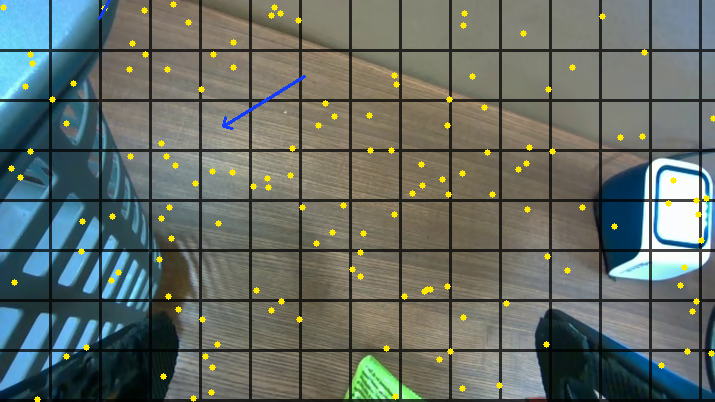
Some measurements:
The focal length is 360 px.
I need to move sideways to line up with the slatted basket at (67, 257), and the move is 112 millimeters left.
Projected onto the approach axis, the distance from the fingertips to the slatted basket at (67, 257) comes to 45 millimeters.
